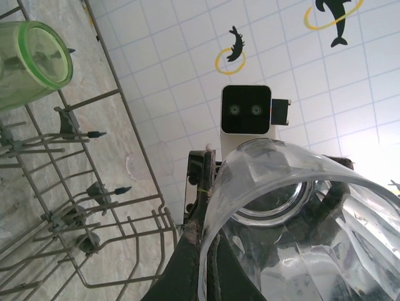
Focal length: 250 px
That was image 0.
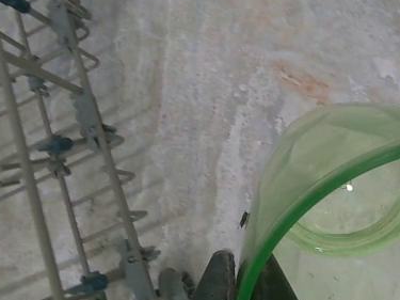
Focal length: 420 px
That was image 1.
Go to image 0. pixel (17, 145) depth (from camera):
27.7 cm
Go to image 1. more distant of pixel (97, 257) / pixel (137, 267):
Pixel (97, 257)
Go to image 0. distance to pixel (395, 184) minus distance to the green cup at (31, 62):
48.1 cm
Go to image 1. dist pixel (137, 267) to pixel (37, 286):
15.5 cm
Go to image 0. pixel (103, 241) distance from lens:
42.9 cm
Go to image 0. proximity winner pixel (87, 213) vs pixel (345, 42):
Pixel (87, 213)
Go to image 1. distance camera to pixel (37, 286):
36.8 cm
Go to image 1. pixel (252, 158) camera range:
32.7 cm
